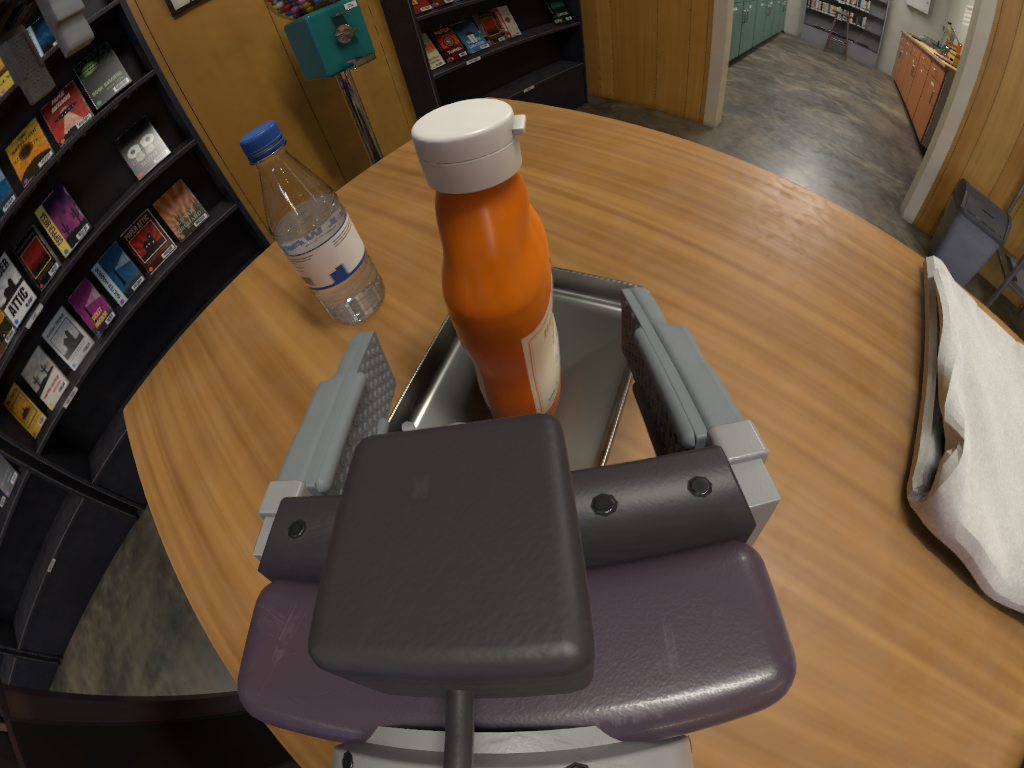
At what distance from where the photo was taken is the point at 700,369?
4.06 inches

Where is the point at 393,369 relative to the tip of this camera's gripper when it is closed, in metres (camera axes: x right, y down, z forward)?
(-0.096, 0.006, 0.179)

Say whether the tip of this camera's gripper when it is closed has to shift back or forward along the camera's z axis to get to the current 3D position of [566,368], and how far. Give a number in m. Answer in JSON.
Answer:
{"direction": "forward", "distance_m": 0.151}

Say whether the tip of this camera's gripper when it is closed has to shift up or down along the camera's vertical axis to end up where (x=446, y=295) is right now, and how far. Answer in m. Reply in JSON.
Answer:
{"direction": "up", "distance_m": 0.022}

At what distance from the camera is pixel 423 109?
151.1 cm

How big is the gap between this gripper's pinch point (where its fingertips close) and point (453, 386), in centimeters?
16.4

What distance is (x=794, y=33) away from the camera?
12.056 feet

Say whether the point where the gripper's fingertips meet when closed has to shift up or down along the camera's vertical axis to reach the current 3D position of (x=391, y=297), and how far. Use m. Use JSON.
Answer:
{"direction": "up", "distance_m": 0.067}

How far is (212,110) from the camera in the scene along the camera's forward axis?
0.899 m

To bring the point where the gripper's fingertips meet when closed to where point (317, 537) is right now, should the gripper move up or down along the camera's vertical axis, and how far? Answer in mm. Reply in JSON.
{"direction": "down", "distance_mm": 48}

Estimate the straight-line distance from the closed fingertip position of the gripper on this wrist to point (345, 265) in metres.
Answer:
0.222

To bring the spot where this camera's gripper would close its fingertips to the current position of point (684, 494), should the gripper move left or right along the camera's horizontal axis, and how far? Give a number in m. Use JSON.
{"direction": "right", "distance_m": 0.035}

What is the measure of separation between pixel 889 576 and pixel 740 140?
2.478 metres

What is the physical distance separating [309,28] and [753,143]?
226.8 centimetres

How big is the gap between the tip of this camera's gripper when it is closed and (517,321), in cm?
2.4

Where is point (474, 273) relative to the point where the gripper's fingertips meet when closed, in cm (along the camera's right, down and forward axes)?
(-1.1, -2.8, 0.6)

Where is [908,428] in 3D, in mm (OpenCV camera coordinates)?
(342, 38, 232)

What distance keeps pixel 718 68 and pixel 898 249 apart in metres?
2.100

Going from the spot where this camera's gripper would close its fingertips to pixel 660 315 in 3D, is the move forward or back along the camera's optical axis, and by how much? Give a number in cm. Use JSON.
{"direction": "back", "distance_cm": 3.0}

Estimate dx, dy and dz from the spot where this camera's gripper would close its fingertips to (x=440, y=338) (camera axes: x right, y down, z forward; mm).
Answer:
(-51, -17, 155)
